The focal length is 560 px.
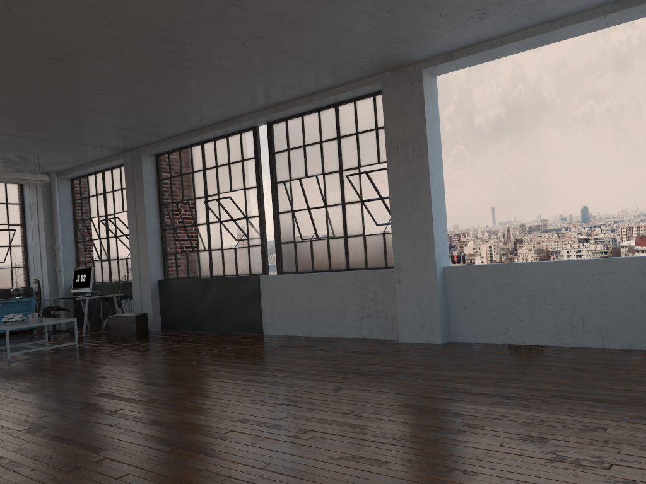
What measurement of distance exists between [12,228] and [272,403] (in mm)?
9913

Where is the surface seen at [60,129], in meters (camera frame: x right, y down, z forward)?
(-3.89, -1.90, 8.28)

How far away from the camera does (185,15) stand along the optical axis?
4839 mm

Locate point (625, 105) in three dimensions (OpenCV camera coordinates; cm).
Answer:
(1398, -703, 2585)

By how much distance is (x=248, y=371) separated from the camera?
560 centimetres

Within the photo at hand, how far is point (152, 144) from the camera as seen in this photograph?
9.65m

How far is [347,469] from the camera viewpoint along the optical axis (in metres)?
2.83

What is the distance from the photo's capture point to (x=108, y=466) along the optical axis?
3.14 meters

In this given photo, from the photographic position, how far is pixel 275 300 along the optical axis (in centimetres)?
827

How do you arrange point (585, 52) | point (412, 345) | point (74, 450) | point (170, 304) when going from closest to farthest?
point (74, 450)
point (412, 345)
point (170, 304)
point (585, 52)

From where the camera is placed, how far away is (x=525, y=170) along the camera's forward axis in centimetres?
3148

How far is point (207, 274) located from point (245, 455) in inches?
256

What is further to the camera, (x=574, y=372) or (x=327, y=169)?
(x=327, y=169)

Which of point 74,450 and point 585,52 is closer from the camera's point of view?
point 74,450

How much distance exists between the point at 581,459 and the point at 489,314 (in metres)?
3.56

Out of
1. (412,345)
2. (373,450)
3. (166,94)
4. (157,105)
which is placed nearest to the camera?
(373,450)

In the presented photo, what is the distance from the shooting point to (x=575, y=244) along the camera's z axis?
2913 cm

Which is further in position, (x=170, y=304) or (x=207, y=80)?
(x=170, y=304)

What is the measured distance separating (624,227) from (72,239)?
24408mm

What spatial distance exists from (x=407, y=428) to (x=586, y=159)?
2867cm

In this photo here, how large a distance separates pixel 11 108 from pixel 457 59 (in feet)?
18.1

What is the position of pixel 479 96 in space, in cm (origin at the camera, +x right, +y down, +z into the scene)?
(953, -978, 3398)

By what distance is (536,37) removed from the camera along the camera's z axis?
5679 millimetres
